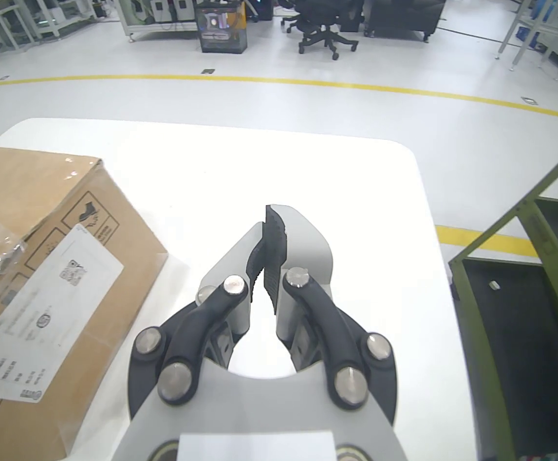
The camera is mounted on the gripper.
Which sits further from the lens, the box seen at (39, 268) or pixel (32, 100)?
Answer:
Pixel (32, 100).
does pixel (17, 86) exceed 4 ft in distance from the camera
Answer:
Yes.
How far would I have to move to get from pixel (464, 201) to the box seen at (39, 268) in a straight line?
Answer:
Roughly 5.3 ft.
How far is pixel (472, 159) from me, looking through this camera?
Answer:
Roughly 4.7 ft.
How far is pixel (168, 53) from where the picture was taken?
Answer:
Roughly 7.8 ft.
